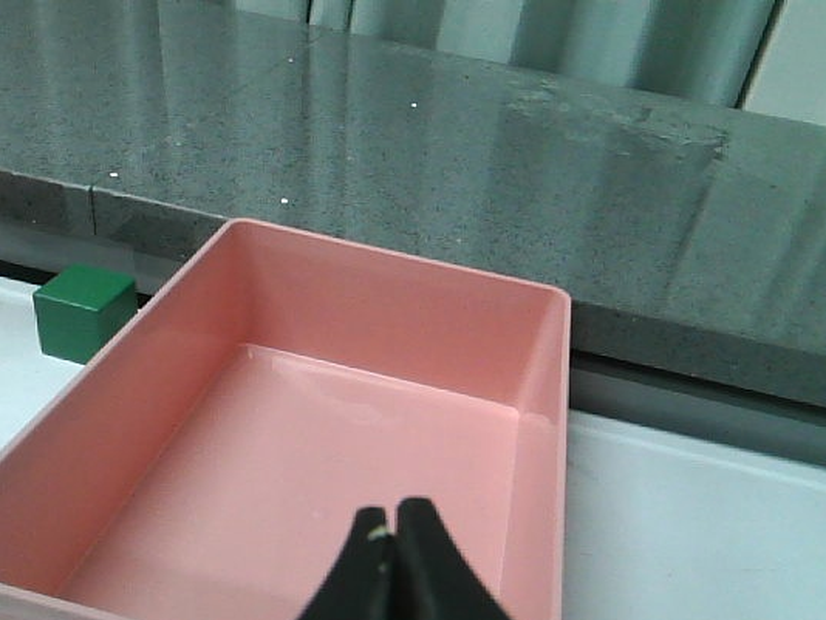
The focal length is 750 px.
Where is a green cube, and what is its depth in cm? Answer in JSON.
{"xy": [87, 302], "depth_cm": 51.7}
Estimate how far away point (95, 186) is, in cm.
55.6
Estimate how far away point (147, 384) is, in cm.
43.2
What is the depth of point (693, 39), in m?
0.95
